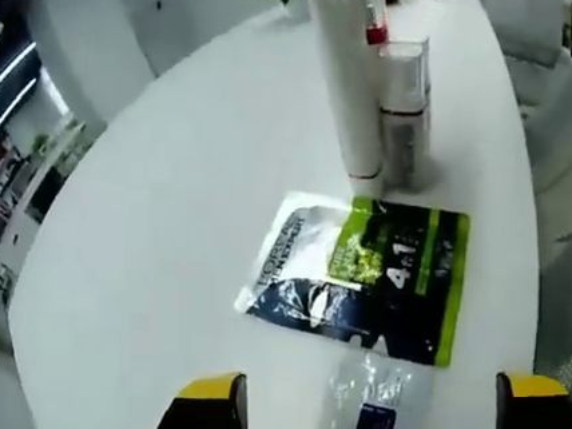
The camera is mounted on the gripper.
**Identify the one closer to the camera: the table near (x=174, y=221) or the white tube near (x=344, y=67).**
white tube

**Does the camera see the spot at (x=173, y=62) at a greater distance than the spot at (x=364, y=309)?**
yes

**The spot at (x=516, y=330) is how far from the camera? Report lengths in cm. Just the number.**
12.4

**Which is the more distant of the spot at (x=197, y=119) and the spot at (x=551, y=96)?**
spot at (x=197, y=119)

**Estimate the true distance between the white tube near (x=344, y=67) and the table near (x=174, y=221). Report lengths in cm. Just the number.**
25.1

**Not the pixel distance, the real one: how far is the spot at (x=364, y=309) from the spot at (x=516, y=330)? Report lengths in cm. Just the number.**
10.6

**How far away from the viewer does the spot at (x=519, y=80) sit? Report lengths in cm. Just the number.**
88.8

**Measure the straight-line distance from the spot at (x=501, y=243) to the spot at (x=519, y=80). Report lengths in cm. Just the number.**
132.9

